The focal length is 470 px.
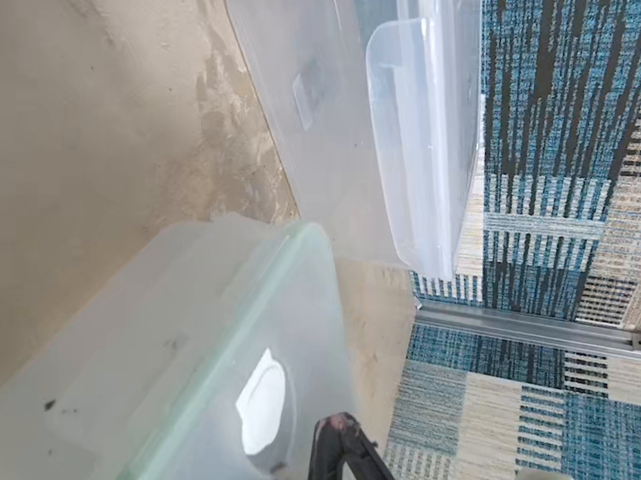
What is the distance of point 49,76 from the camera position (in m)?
0.157

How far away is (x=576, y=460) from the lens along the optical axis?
2.075 feet

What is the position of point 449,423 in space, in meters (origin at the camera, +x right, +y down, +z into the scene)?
(0.200, 0.267, 0.708)

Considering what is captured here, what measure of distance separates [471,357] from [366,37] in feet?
2.140

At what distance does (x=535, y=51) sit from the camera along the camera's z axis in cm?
41.8

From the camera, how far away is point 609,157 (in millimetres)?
475

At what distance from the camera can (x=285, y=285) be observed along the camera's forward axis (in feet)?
0.517

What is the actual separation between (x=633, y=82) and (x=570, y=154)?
95mm

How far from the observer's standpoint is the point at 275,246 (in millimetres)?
163

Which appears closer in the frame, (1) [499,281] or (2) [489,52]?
(2) [489,52]

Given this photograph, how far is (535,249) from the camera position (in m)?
0.620

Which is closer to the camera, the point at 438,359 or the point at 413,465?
the point at 413,465

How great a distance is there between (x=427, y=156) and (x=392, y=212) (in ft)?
0.151

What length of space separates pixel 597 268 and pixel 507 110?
0.277 meters

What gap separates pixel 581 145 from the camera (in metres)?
0.475

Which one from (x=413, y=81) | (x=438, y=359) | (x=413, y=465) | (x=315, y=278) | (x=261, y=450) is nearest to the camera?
(x=261, y=450)

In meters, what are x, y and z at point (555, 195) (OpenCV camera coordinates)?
(0.281, -0.050, 0.538)

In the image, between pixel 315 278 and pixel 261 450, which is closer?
pixel 261 450

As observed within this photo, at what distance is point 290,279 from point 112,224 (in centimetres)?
7.5

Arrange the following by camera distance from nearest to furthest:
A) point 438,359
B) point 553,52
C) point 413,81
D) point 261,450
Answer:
1. point 261,450
2. point 413,81
3. point 553,52
4. point 438,359

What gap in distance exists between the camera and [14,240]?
15.1 centimetres

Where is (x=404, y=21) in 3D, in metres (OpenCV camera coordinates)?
(0.036, -0.086, 0.195)

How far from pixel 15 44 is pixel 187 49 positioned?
7.8 centimetres
